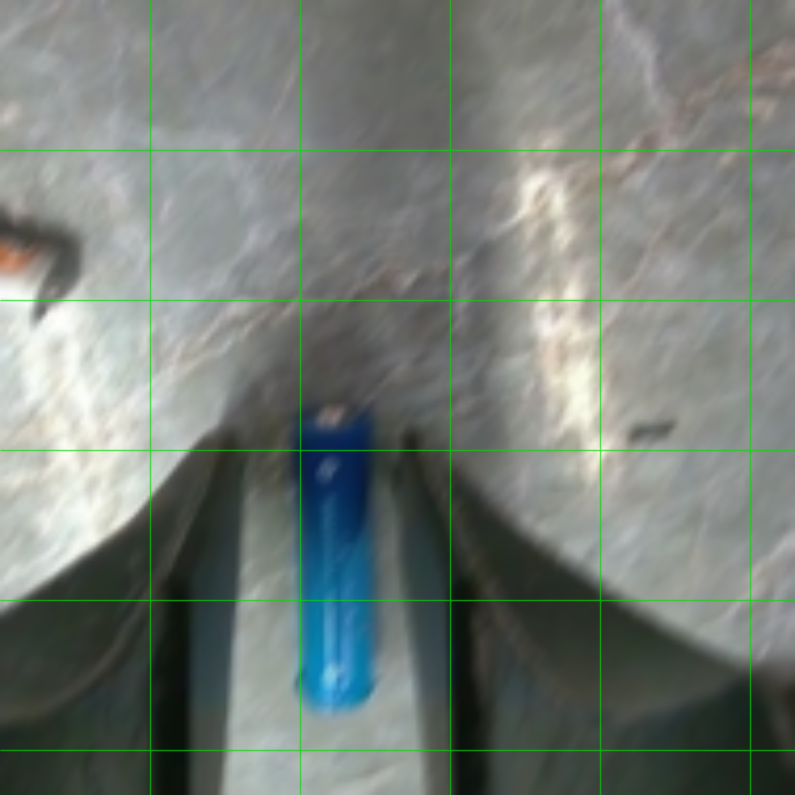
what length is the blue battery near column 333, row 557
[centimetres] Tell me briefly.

The maximum extent of the blue battery near column 333, row 557 is roughly 4.3 cm.

